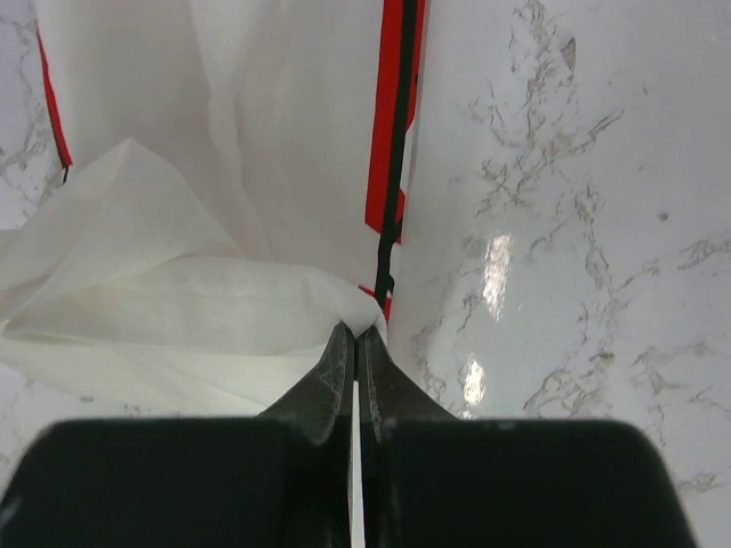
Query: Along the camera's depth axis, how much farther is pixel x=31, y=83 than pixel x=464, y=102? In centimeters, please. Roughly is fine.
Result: 4
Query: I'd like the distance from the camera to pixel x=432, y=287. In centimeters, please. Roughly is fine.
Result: 25
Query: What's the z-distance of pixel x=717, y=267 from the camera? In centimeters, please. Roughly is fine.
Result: 23
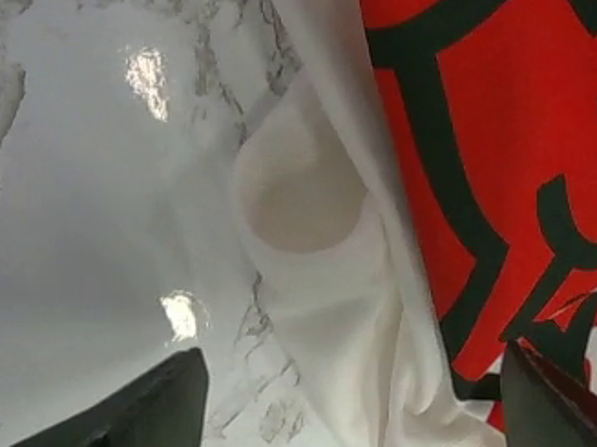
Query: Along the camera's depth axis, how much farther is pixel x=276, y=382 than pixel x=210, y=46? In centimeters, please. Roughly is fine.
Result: 3
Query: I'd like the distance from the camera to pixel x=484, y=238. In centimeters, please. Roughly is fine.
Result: 15
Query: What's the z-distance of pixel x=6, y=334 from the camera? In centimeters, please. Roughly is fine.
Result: 14
